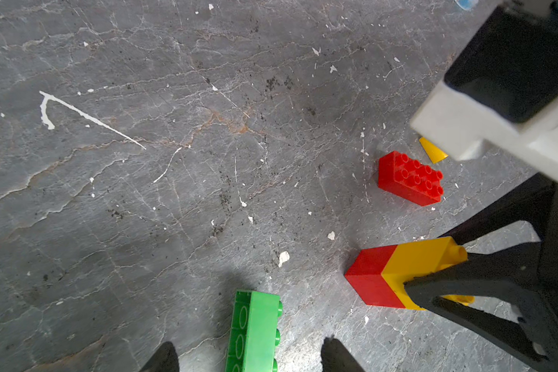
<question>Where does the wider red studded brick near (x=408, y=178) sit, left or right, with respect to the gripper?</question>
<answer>With respect to the fingers, the wider red studded brick near (x=408, y=178) is located on the right.</answer>
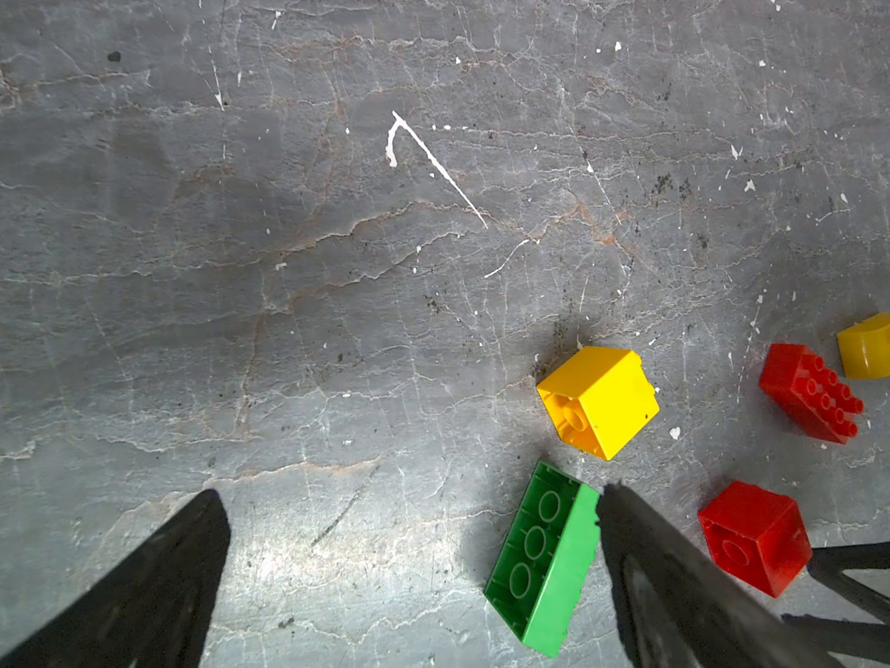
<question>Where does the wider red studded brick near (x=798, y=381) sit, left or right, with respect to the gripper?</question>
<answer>With respect to the fingers, the wider red studded brick near (x=798, y=381) is located on the right.</answer>
